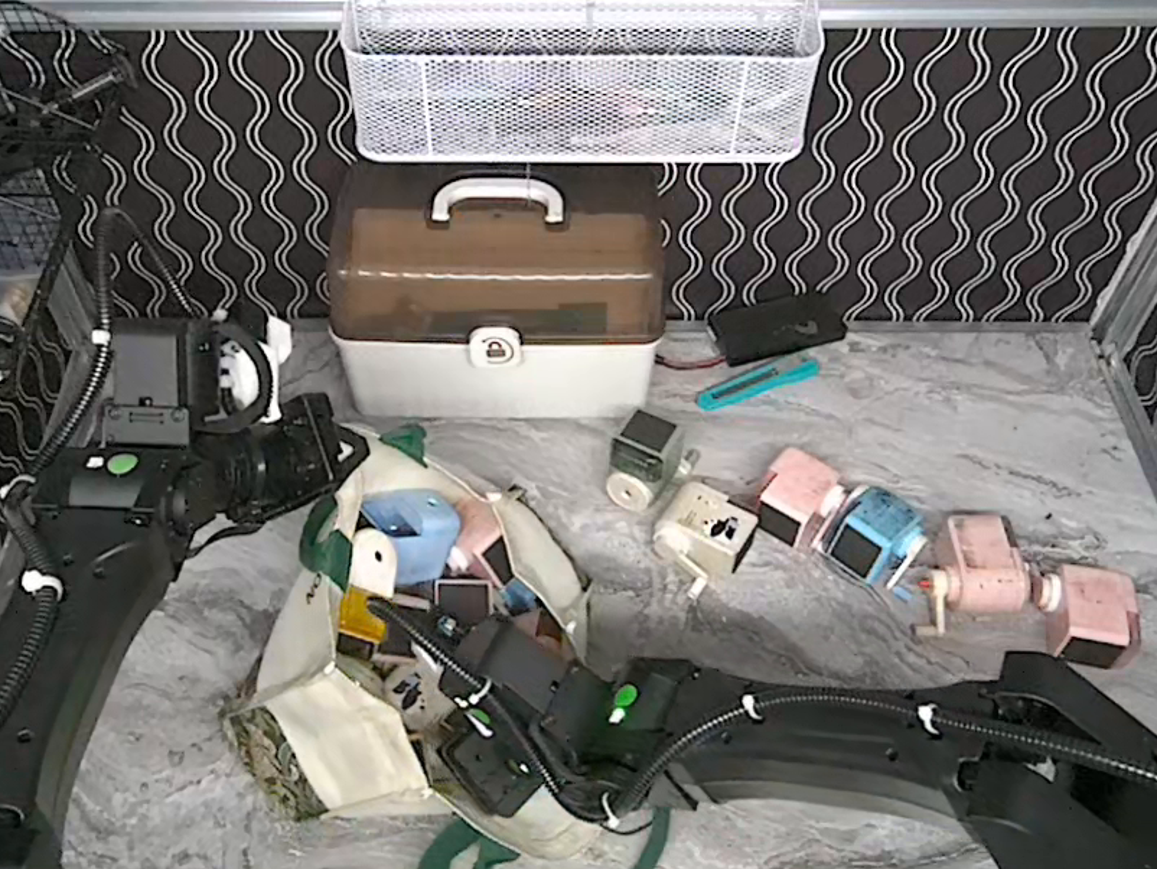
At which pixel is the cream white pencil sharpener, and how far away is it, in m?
(700, 530), 1.003 m
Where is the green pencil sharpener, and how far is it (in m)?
(645, 451), 1.015 m
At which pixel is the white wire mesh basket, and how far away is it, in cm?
(717, 61), 61.1 cm
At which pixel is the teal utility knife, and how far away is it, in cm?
(745, 384), 116.6 cm
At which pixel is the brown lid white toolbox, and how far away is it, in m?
(486, 290), 1.092 m
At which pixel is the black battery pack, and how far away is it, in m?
(762, 331), 1.201 m
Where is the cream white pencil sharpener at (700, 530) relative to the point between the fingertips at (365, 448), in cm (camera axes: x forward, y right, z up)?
17.6, 28.3, -7.8
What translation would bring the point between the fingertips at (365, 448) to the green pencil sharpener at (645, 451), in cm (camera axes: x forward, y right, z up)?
18.8, 23.3, -0.4
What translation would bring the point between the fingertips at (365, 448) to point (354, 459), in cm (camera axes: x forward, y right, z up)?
-2.6, -0.4, -0.8
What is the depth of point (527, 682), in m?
0.654
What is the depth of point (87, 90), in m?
0.929
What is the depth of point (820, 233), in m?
1.178
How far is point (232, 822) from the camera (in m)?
0.881
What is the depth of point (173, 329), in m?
0.624
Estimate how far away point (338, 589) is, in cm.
76.2
